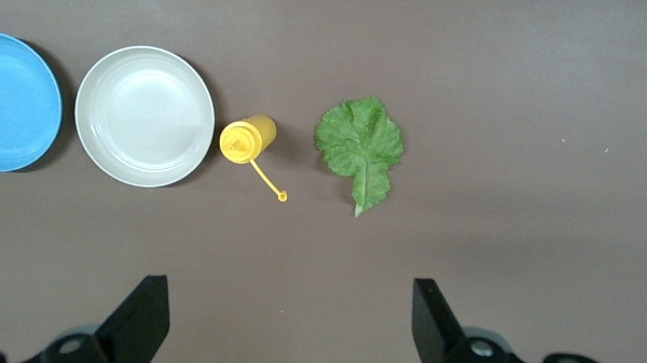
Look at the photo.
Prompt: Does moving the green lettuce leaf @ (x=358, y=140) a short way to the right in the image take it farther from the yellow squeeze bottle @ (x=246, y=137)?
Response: yes

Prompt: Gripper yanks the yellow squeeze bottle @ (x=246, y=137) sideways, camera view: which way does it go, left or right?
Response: right

